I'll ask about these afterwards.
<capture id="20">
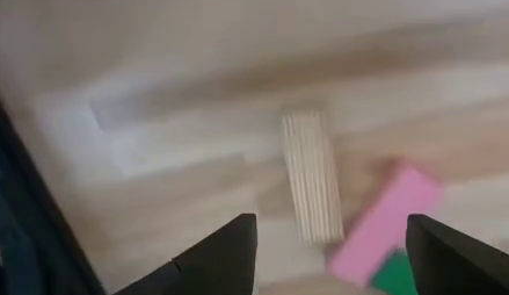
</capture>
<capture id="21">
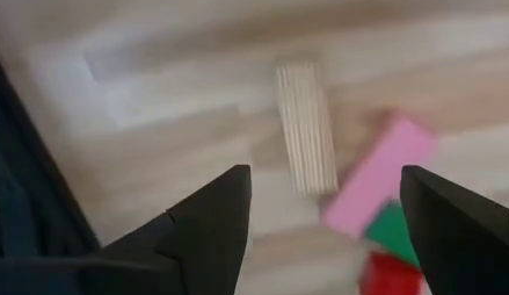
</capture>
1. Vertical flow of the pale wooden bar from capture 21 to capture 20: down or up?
down
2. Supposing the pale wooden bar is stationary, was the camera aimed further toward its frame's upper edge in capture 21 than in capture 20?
no
